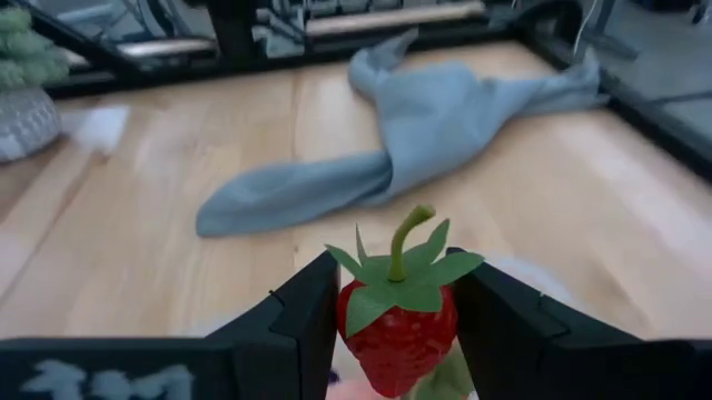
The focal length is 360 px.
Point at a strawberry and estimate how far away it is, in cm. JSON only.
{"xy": [396, 312], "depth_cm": 8.2}
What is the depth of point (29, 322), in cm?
21.9
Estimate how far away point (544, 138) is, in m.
0.318
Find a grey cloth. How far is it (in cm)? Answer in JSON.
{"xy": [446, 109], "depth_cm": 28.4}
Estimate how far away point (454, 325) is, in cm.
8.7
